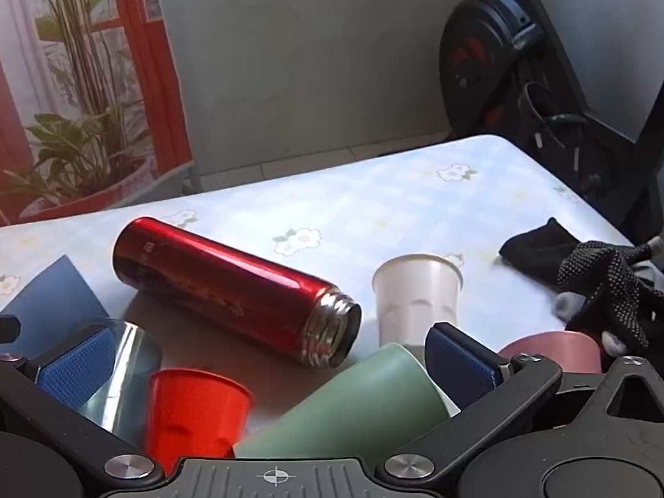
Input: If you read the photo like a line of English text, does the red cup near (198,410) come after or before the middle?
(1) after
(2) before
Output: 2
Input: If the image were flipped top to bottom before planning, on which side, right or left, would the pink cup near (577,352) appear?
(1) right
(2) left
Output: 1
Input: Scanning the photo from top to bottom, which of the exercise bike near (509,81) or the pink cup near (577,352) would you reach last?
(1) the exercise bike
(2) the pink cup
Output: 2
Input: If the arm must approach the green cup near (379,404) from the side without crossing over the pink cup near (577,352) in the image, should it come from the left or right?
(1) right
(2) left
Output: 2
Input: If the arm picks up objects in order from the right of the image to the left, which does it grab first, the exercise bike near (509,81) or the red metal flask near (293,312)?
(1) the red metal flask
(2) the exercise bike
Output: 2
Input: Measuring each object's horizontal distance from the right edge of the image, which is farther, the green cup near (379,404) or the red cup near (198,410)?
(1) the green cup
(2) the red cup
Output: 2
